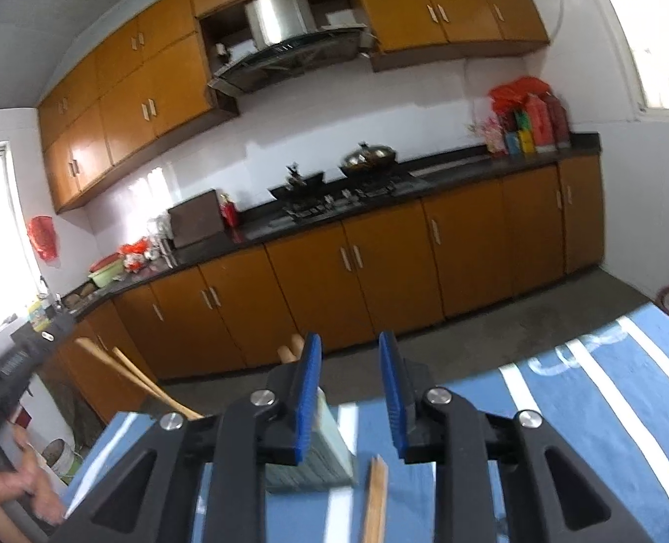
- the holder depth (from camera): 0.9 ft.
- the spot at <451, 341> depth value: 4.7 ft.
